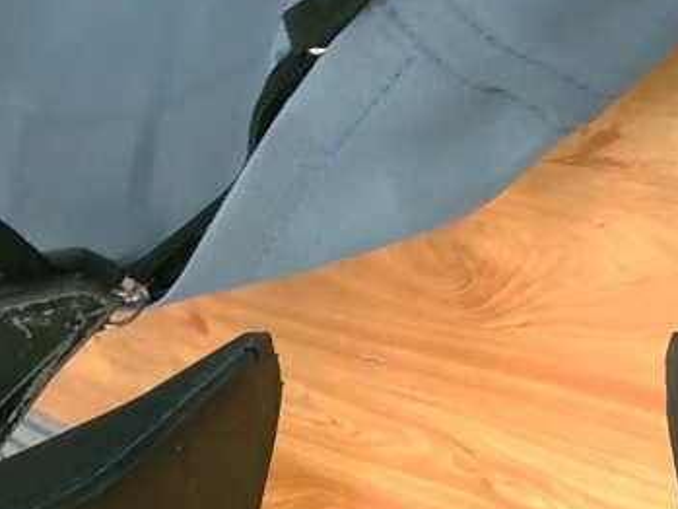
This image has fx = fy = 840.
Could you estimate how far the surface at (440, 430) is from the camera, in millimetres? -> I'd estimate 322 mm.
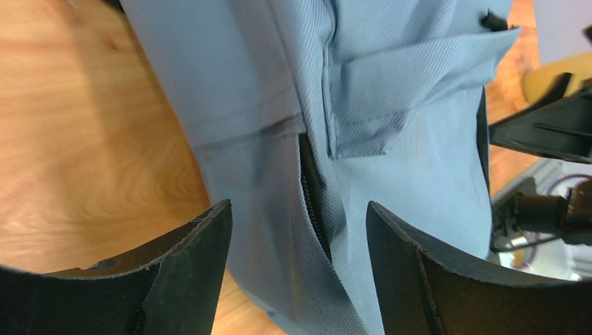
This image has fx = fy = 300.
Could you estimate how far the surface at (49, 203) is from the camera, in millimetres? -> I'd estimate 159 mm.
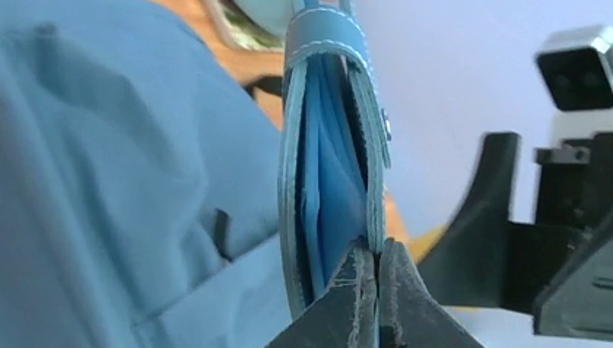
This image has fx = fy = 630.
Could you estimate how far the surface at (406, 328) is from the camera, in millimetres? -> I'd estimate 90 mm.
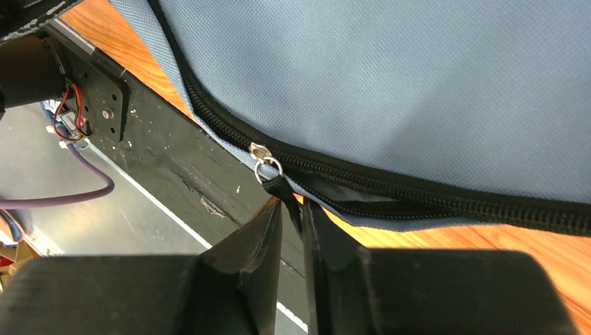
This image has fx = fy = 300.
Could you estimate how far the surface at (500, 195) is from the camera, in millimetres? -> I'd estimate 110 mm.
